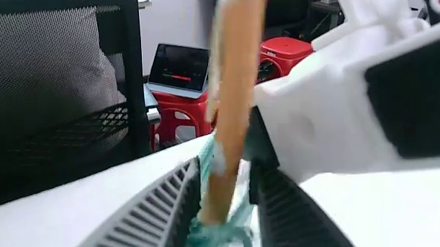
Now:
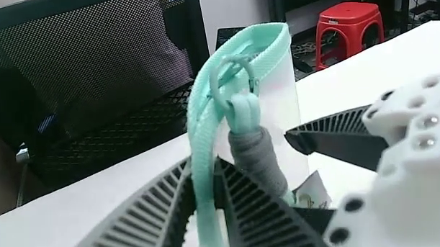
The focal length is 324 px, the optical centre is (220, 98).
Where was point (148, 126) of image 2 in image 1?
[67, 149]
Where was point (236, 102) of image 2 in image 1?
out of view
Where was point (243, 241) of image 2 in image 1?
on the gripper
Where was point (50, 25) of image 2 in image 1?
out of view
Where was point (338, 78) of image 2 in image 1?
hidden
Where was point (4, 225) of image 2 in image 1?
out of view
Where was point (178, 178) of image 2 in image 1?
on the gripper
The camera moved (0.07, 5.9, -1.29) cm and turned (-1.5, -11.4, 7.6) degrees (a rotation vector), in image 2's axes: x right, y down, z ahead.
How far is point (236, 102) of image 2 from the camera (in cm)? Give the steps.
Match in image 1: out of view, so can't triangulate
Estimated depth ≈ 12.6 cm
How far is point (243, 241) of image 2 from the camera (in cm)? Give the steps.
Match in image 1: it moves with the camera, so can't triangulate
Estimated depth ≈ 8.5 cm
